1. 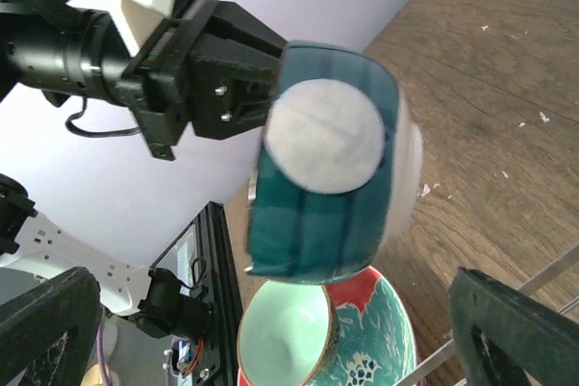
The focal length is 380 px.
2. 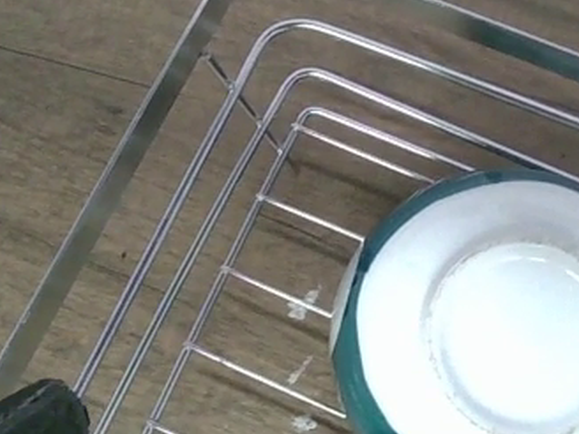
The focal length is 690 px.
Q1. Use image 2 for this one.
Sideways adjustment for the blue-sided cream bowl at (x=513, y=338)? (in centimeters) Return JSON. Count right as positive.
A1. {"right_cm": 3.0}

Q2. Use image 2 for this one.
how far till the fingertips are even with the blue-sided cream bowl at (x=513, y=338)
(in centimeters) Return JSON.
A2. {"answer_cm": 8.0}

